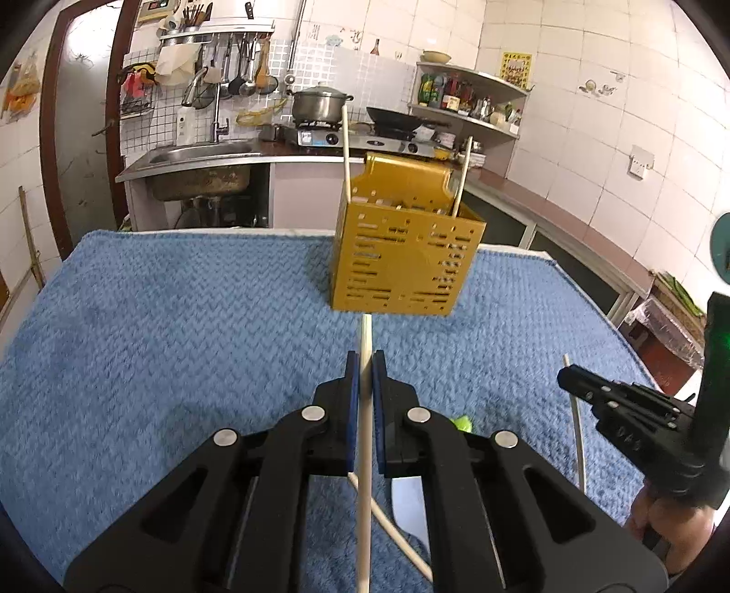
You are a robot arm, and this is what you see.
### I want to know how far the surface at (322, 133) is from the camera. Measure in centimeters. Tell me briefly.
Looking through the camera, the surface at (322, 133) is about 101.7 centimeters away.

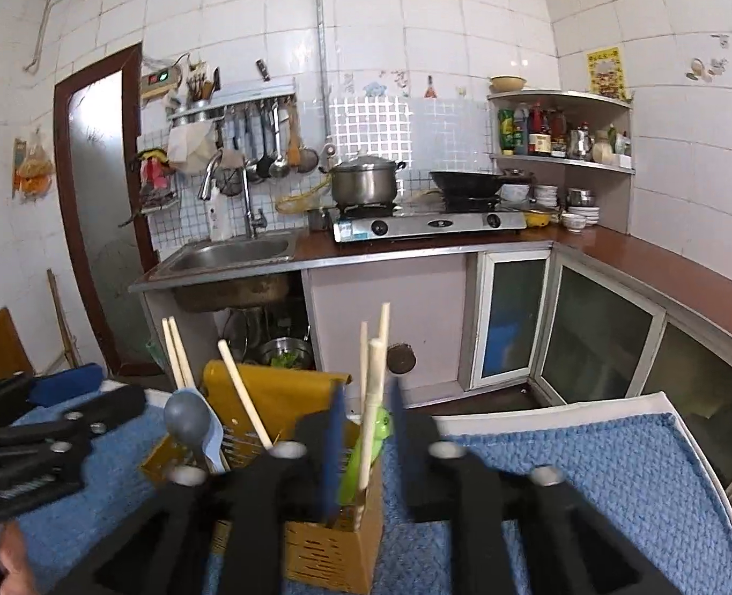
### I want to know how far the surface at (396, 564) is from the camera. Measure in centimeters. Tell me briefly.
Looking through the camera, the surface at (396, 564) is about 21.0 centimeters away.

